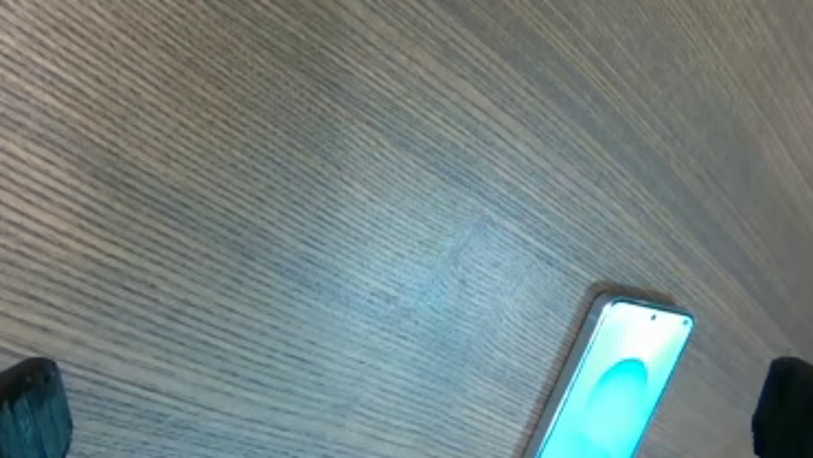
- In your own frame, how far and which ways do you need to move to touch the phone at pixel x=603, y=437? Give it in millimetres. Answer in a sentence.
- To bring the fingertips to the phone at pixel x=603, y=437, the gripper must move 85 mm to the right, 187 mm down and 159 mm forward.
